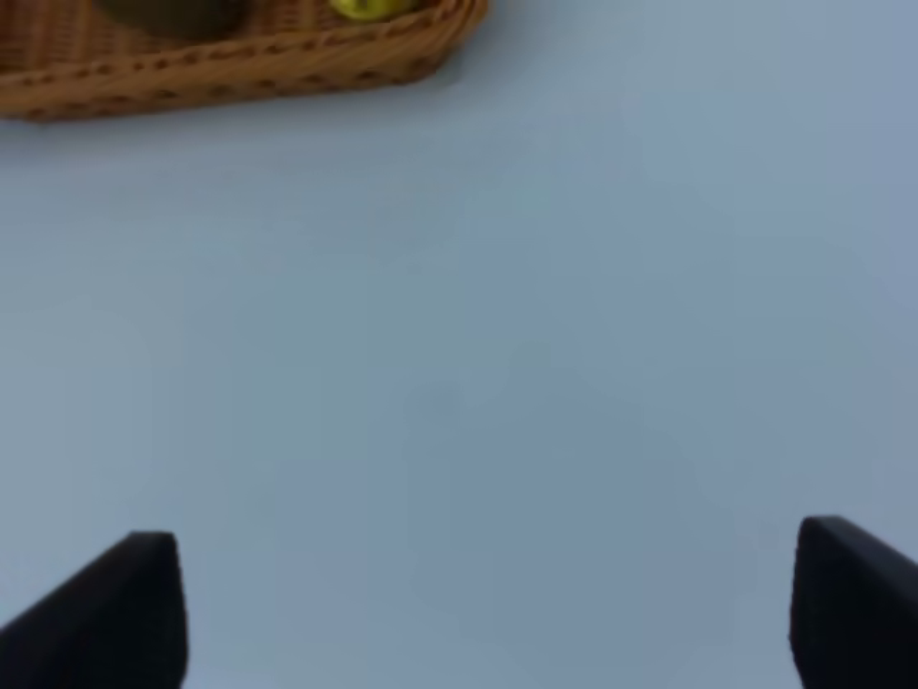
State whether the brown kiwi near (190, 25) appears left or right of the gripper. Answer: left
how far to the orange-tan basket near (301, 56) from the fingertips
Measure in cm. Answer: 28.6
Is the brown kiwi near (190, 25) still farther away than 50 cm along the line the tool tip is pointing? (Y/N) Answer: N.
